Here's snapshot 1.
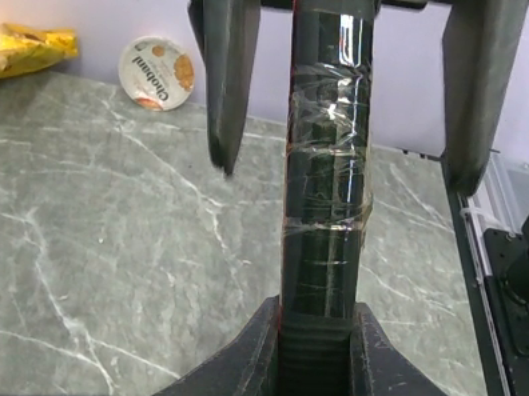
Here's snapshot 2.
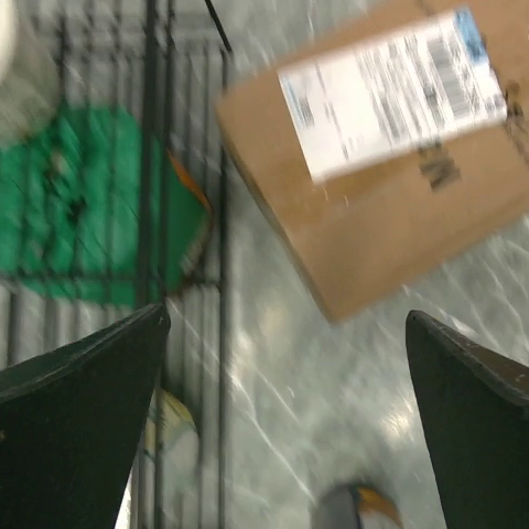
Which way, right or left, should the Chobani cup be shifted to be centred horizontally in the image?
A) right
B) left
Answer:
A
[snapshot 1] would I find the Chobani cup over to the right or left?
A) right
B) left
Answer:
B
